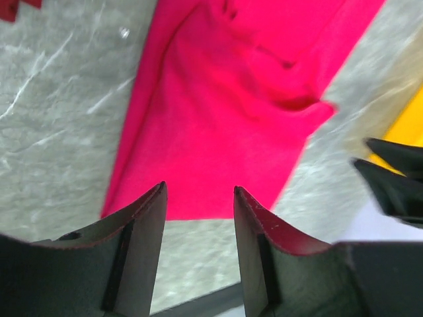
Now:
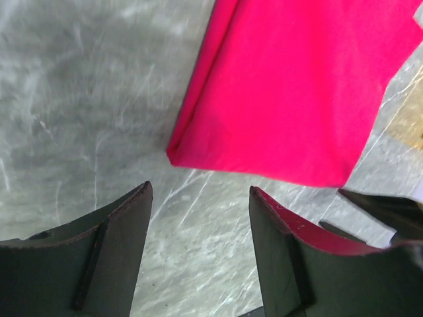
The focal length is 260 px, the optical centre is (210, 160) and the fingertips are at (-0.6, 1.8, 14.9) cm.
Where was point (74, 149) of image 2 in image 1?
[14, 223]
